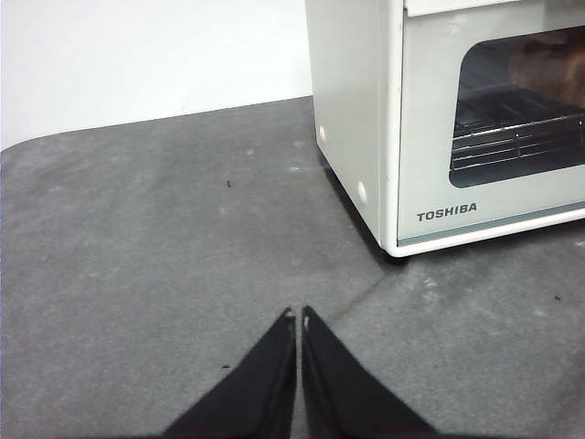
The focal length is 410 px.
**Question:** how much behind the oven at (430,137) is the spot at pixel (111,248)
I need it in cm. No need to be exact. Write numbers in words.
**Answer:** thirteen centimetres

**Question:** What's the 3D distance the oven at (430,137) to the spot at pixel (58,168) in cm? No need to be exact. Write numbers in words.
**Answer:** forty-nine centimetres

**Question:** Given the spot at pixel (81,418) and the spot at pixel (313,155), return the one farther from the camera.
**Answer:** the spot at pixel (313,155)

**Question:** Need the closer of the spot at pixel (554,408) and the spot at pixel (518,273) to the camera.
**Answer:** the spot at pixel (554,408)

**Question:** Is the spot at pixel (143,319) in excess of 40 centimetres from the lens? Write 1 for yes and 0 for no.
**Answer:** 0

